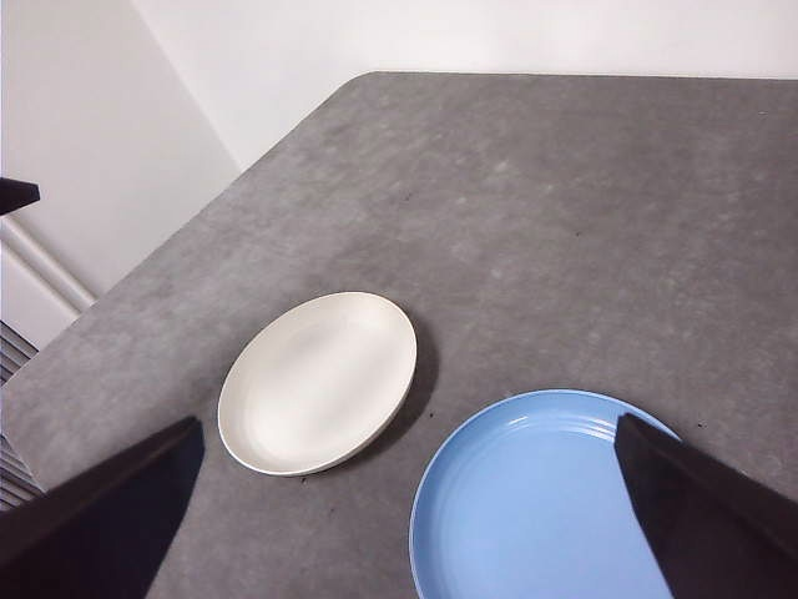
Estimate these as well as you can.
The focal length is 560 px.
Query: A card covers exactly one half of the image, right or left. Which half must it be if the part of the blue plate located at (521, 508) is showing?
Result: left
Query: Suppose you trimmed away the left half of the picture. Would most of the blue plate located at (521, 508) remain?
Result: yes
